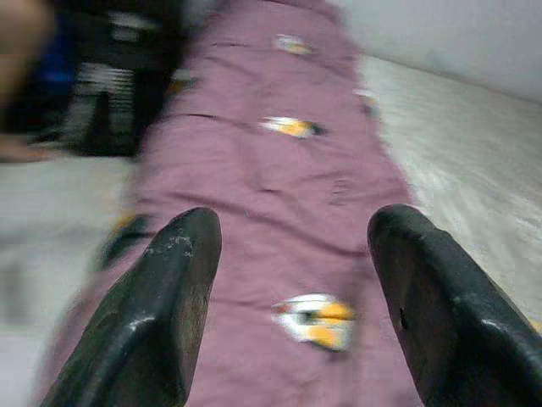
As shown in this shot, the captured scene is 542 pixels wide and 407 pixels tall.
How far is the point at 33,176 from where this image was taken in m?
0.962

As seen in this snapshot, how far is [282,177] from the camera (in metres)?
0.594

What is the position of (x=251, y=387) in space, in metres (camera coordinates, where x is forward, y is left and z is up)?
(0.329, 0.020, -0.174)

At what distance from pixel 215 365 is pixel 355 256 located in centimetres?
24.8

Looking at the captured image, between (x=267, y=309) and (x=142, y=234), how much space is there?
0.629 ft

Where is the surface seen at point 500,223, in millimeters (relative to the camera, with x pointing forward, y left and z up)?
(717, -475, -40)

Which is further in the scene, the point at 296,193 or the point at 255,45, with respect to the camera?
the point at 255,45

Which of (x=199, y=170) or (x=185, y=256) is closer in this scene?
(x=185, y=256)

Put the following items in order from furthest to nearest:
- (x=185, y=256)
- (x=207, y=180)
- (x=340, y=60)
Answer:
1. (x=340, y=60)
2. (x=207, y=180)
3. (x=185, y=256)

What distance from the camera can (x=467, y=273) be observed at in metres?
0.063

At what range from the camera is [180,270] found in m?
0.066

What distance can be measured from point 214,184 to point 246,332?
24.8 cm

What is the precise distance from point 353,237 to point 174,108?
0.459m

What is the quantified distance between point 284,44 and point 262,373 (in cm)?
97.0

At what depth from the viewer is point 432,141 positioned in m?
0.923

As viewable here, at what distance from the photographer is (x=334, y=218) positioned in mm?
549

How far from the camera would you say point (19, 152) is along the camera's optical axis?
0.970m

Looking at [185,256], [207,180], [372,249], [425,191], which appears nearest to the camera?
[185,256]

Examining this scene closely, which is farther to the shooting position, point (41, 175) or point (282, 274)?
point (41, 175)

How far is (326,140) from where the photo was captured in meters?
0.730

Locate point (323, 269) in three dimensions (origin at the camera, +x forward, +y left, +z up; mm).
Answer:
(460, -67, -86)

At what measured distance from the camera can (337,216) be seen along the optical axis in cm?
55.5

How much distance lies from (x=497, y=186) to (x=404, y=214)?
0.898m
